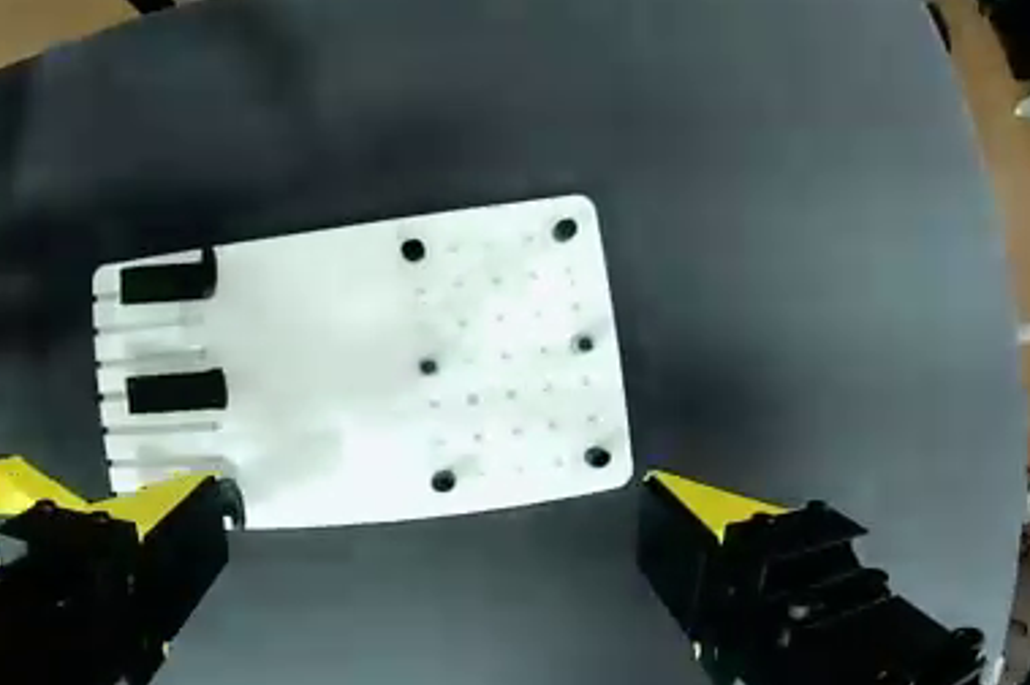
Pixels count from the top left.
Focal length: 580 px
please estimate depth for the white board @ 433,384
294mm
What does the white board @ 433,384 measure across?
157mm
